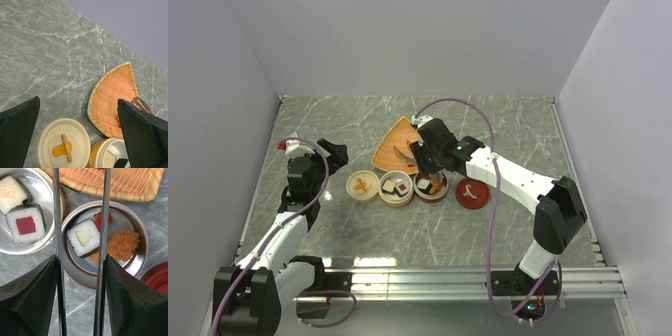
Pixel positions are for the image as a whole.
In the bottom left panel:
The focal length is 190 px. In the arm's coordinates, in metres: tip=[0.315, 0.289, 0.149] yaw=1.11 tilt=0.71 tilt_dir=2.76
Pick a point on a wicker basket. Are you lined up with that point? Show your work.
Wicker basket: pixel (142, 174)
Going straight down, the gripper lands at: (89, 237)
Gap right in the picture ≈ 0.066 m
Gap up in the picture ≈ 0.079 m
Picture right, in the arm's axes = (cos(yaw), sin(yaw)) = (cos(1.11), sin(1.11)) = (0.445, 0.896)
Picture up, in the arm's axes = (-sin(yaw), cos(yaw)) = (-0.896, 0.445)
Move = gap right * picture right + gap up * picture up = 0.066 * (0.445, 0.896) + 0.079 * (-0.896, 0.445) = (-0.041, 0.094) m
New position = tip + move = (0.315, 0.289) + (-0.041, 0.094) = (0.274, 0.383) m
Distance to move = sqrt((-0.041)^2 + 0.094^2) = 0.103 m
Lined up (within 0.02 m)? 0.103 >= 0.02, so no
